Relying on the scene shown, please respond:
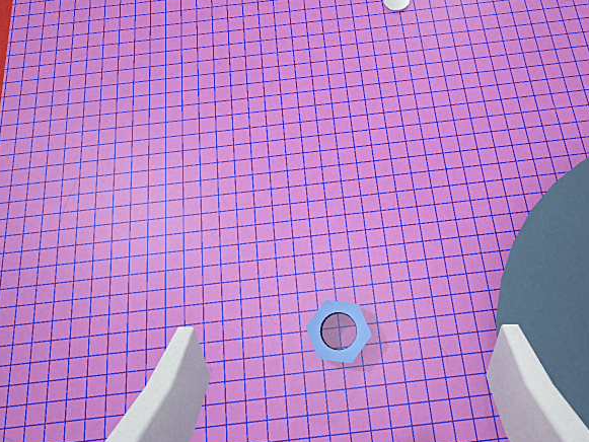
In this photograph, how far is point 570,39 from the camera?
27.1 cm

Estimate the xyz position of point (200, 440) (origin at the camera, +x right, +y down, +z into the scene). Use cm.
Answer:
(-5.2, 12.3, 23.3)

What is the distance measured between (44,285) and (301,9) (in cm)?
25.6

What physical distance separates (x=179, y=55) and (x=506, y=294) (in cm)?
27.3

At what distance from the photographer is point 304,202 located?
26.4 centimetres

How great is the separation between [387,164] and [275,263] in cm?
9.7

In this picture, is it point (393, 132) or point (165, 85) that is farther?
point (165, 85)

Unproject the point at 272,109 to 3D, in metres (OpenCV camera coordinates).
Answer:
(-0.014, -0.077, 0.285)

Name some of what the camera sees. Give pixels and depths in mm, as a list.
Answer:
- coin [395, 0]: 295 mm
- nut [320, 345]: 222 mm

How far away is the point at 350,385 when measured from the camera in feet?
0.75

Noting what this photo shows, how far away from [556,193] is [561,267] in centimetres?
4.5

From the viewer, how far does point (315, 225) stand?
10.18 inches

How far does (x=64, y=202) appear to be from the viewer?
286mm

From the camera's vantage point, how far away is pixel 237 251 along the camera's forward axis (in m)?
0.26

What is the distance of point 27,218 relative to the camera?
0.938ft

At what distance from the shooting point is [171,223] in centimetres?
27.2
